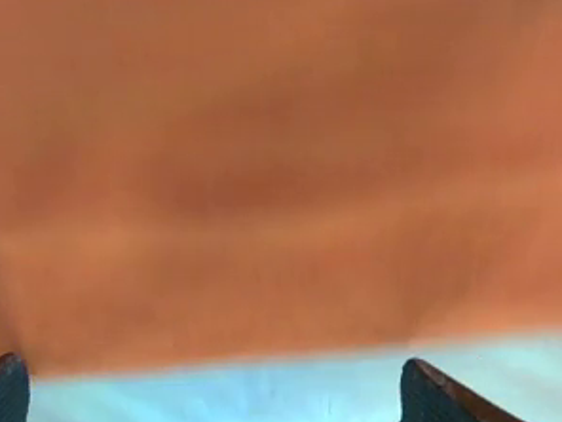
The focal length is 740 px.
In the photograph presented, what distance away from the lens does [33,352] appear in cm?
15.5

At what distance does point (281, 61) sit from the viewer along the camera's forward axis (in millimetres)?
116

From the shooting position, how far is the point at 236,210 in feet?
0.443

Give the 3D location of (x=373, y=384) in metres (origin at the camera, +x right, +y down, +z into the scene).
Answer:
(0.022, 0.042, 0.178)

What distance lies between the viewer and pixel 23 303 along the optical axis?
0.145m

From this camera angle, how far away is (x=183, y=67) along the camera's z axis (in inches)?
4.52

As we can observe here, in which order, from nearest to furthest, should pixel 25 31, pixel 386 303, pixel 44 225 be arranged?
pixel 25 31 < pixel 44 225 < pixel 386 303

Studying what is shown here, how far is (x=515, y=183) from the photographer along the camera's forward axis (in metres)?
0.139

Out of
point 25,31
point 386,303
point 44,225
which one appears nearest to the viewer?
point 25,31

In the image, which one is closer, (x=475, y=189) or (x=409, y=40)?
(x=409, y=40)

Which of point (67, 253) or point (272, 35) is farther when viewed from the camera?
point (67, 253)

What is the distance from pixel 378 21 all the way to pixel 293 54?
0.013 meters

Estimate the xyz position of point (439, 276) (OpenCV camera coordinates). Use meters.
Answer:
(0.032, 0.014, 0.154)

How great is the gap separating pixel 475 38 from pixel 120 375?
102 mm

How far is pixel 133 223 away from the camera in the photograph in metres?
0.134

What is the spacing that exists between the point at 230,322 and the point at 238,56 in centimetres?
6.3

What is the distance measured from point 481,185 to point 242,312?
0.176ft

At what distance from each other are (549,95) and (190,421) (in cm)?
11.0

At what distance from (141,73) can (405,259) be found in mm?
66

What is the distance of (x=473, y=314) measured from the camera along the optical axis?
0.538 feet

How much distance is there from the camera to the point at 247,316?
15.6cm

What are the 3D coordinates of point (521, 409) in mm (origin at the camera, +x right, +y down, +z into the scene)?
(62, 51, 193)
